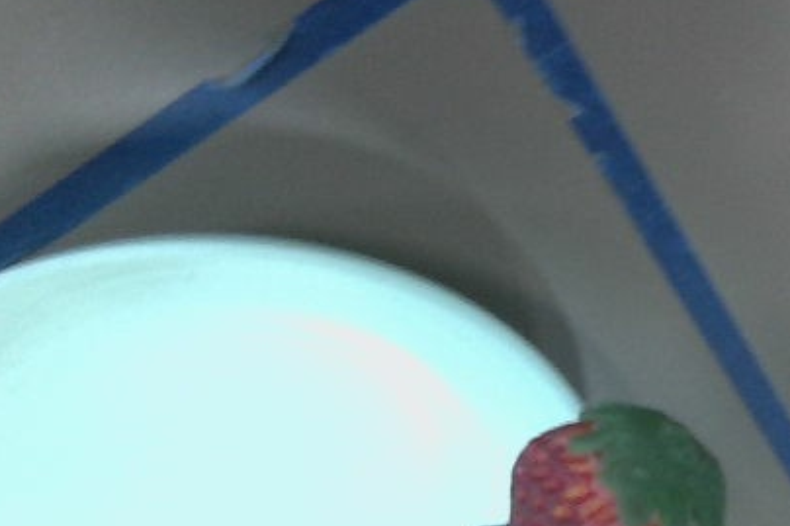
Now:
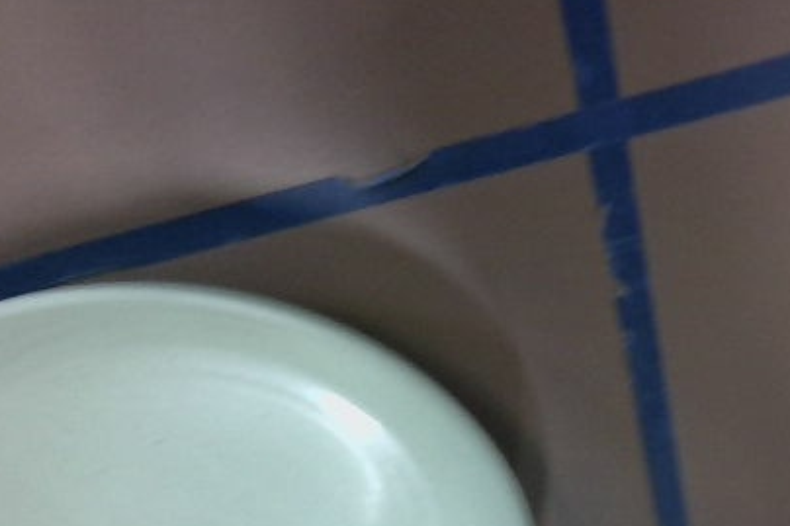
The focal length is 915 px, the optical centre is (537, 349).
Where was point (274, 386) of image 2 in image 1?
[241, 330]
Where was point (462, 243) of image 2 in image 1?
[374, 111]
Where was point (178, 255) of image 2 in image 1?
[85, 225]
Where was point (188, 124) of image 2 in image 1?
[25, 78]
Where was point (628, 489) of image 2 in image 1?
[663, 323]
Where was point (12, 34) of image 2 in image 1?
out of view
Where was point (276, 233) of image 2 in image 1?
[173, 168]
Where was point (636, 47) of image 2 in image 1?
out of view
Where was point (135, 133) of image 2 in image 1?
out of view
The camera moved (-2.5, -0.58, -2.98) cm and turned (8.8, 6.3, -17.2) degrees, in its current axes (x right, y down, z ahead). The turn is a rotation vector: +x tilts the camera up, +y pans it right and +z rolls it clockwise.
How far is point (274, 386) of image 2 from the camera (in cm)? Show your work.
Match in image 1: (241, 330)
Lens distortion: small
With the camera's turn undone = (241, 330) rotated by (-8.8, -6.3, 17.2) degrees = (125, 365)
Shift in x = 125 - 274 = -149 px
Pixels from centre = 125 - 537 = -412 px
Depth = (focal length · move right - pixels from centre · move ahead) / shift = (915 · (-2.5) - (-412) · (-2.98)) / (-149) = (-2287.5 - 1227.76) / (-149) = -3515.26 / (-149) = 23.6 cm
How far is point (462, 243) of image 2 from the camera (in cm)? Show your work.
Match in image 1: (374, 111)
Lens distortion: small
With the camera's turn undone = (374, 111) rotated by (-8.8, -6.3, 17.2) degrees = (333, 199)
Shift in x = 333 - 462 = -129 px
Pixels from centre = 333 - 537 = -204 px
Depth = (focal length · move right - pixels from centre · move ahead) / shift = (915 · (-2.5) - (-204) · (-2.98)) / (-129) = (-2287.5 - 607.92) / (-129) = -2895.42 / (-129) = 22.4 cm
